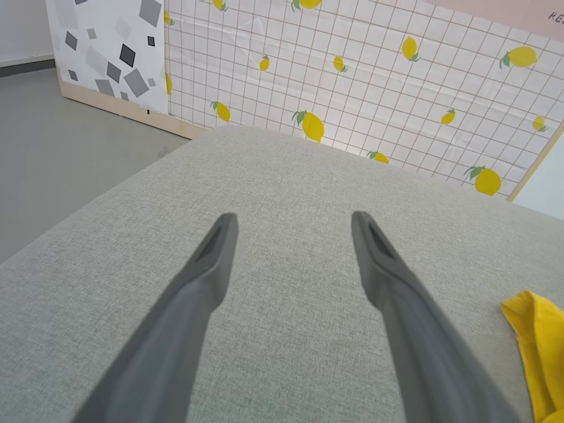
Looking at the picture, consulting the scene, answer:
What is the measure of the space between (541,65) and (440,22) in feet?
0.931

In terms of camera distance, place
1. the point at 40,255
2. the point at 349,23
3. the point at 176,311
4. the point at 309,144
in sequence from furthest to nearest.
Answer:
the point at 349,23 → the point at 309,144 → the point at 40,255 → the point at 176,311

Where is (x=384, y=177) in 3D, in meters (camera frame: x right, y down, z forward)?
(0.149, -0.051, 0.413)

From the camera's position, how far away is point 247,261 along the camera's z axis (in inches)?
9.56

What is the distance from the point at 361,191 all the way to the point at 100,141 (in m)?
1.035

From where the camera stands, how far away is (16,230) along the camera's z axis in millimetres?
654

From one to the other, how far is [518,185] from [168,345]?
3.669ft

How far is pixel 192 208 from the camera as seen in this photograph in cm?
28.8

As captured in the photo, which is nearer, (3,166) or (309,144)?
(309,144)

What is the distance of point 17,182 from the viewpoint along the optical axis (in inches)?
31.49

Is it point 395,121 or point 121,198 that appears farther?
point 395,121

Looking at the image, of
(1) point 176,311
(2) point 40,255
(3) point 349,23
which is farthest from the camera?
(3) point 349,23

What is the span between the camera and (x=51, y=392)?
0.518ft

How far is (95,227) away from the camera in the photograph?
0.257 meters

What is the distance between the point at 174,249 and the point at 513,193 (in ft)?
3.411

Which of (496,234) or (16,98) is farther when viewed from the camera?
(16,98)

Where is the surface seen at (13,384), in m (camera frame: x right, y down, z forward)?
(-0.155, 0.101, 0.159)

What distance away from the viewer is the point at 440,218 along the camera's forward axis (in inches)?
13.39

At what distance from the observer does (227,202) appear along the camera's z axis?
0.983 ft

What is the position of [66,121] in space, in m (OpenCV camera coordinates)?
(-0.844, -0.354, 1.085)

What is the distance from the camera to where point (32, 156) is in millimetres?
896

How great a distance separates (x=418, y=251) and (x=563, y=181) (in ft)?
3.483

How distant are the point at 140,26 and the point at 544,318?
1.202 metres
